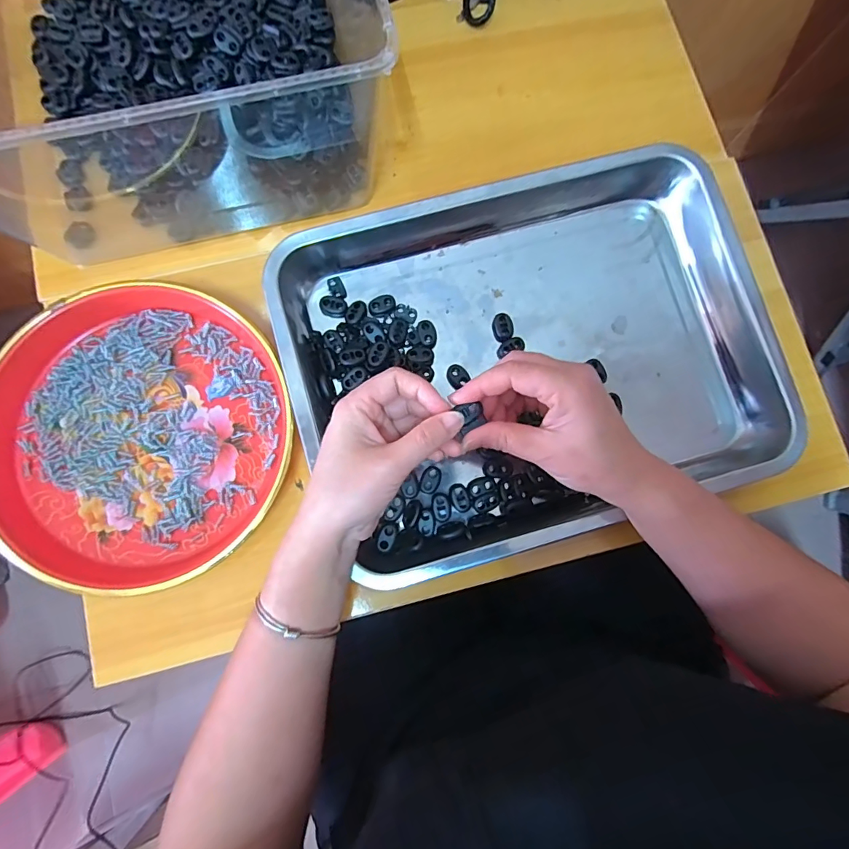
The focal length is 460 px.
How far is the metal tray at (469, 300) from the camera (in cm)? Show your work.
Edge pixels: (296, 427), (758, 285)
Actual size: about 36.8 cm
Size in the image = sqrt((758 - 296)^2 + (427 - 285)^2) = 483 px
Depth = focal length * actual size / size in the image = 460 * 36.8 / 483 = 35.0 cm
